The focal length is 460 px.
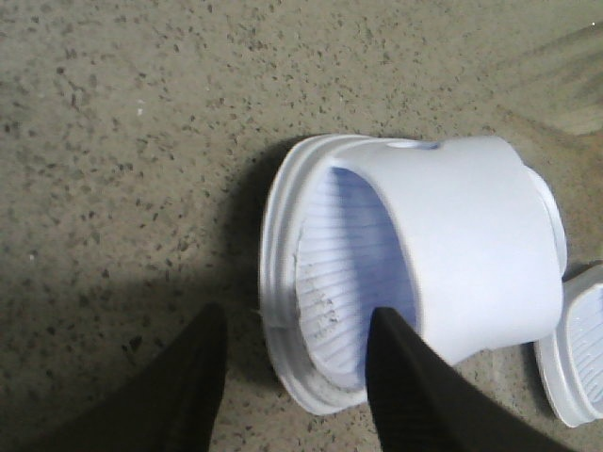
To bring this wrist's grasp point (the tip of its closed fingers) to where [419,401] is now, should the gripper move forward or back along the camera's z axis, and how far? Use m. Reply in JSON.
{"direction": "back", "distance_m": 0.037}

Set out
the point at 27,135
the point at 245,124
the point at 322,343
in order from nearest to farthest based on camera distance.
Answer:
1. the point at 27,135
2. the point at 322,343
3. the point at 245,124

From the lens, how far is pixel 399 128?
0.792 feet

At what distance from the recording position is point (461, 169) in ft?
0.603

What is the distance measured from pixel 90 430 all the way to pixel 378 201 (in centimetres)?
12.2

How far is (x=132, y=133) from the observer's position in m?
0.143

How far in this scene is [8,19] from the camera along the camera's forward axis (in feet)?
0.411

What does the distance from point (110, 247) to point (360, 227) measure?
82 millimetres

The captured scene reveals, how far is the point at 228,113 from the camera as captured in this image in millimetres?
169

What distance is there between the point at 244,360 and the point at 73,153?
0.273 feet

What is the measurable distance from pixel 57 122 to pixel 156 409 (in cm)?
9.2

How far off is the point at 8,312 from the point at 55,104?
5.6 centimetres

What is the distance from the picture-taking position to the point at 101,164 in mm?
135

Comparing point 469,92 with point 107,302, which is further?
point 469,92

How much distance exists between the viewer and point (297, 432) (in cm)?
16.4

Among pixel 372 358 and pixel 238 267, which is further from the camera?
pixel 238 267

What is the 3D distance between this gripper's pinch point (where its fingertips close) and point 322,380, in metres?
0.033

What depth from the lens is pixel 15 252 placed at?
11.6 centimetres

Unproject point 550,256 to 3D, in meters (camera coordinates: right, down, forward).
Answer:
(0.099, 0.020, 0.187)

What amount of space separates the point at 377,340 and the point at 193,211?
0.076 meters

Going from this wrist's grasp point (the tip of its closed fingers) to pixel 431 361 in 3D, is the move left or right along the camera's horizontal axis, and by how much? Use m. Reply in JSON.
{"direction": "right", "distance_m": 0.025}

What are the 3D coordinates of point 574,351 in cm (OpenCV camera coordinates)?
(17.2, 9.1, 29.6)

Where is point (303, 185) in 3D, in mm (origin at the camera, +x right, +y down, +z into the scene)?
(1, -7, 152)

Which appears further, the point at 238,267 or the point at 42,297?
the point at 238,267

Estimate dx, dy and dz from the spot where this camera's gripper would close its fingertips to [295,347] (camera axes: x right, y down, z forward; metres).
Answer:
(-0.002, 0.009, 0.022)

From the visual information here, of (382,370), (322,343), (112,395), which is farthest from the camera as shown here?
(322,343)

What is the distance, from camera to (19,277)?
0.116 m
